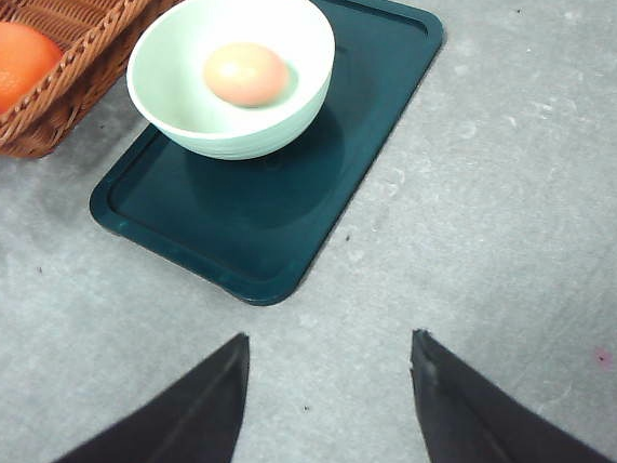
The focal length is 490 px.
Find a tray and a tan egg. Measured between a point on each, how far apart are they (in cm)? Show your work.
Tray: pixel (245, 224), depth ≈ 32.3 cm
Tan egg: pixel (245, 75), depth ≈ 32.8 cm
Gap across the image ≈ 10.0 cm
Depth gap = 32.8 − 32.3 = 0.5 cm
Straight-line distance = √(gap across the image² + depth gap²) = √(10.0² + 0.5²) = 10.0 cm
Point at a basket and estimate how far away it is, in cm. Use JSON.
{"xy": [96, 54], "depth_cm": 33.8}
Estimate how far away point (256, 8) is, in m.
0.342
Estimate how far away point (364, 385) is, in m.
0.273
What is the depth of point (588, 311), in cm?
28.0
